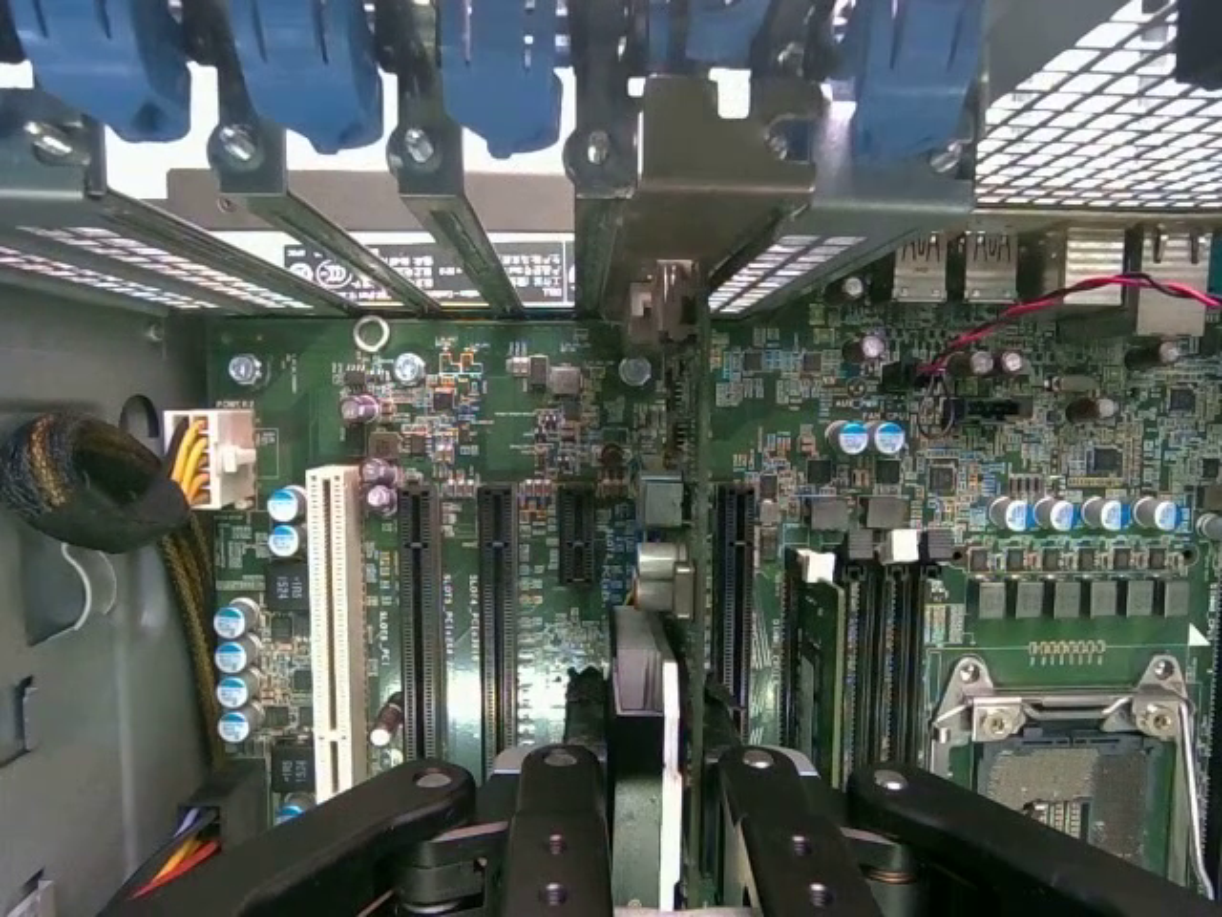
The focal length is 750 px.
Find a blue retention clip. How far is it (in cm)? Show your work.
Location: (495, 69)
Edges: (444, 80), (557, 76)
Apparent size = sqrt((557 - 444)**2 + (80 - 76)**2) = 113 px
Physical size ~ 1.1 cm
Depth = focal length * physical size / apparent size = 750 * 1.1 / 113 = 7.3 cm
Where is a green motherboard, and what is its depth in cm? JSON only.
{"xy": [480, 411], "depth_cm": 19.6}
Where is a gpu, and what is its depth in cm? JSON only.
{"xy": [646, 696], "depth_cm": 12.7}
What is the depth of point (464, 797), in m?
0.10
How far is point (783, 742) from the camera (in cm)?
20.3
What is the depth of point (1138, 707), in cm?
20.6
